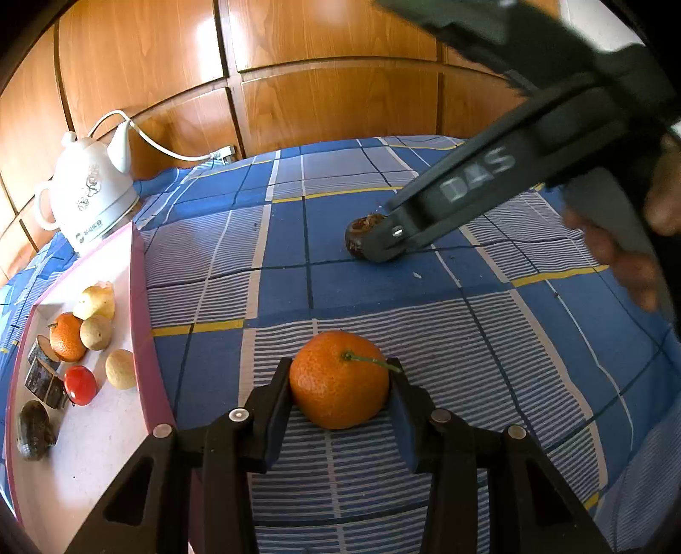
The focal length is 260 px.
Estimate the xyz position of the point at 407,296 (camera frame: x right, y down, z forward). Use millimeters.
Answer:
(43, 0, 157)

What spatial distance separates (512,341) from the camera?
12.6 cm

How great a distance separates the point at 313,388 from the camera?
8.9 cm

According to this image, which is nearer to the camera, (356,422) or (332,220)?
(356,422)

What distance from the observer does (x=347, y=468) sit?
9.1cm

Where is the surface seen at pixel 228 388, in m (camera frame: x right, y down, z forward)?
(-0.056, 0.047, 0.120)

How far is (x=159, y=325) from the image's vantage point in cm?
15.0

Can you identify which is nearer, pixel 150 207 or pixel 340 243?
pixel 340 243

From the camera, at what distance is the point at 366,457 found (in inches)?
3.70

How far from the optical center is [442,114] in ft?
1.33

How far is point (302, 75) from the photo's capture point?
329 millimetres

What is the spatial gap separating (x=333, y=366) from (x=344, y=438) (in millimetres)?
38

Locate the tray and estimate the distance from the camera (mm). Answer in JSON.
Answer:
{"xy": [141, 298], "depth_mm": 149}

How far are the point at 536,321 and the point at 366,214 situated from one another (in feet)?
0.54

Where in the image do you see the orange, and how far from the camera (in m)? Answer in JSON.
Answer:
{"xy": [339, 379], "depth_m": 0.088}

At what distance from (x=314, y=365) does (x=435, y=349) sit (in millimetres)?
70

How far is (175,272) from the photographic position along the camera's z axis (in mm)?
188

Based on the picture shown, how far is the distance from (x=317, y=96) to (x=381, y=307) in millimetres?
422

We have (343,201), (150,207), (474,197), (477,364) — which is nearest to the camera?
(474,197)
